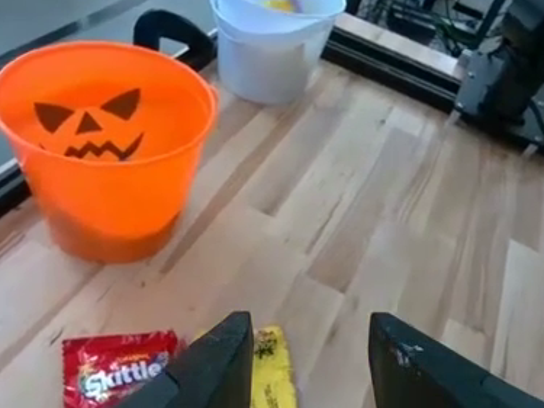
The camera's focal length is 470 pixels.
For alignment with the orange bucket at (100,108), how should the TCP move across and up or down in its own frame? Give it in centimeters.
left 15.6 / up 3.7

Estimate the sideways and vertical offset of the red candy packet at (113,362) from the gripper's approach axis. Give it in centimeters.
left 11.7 / down 11.8

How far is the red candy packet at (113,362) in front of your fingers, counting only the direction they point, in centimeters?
17.2

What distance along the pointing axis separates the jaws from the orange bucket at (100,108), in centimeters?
31.5

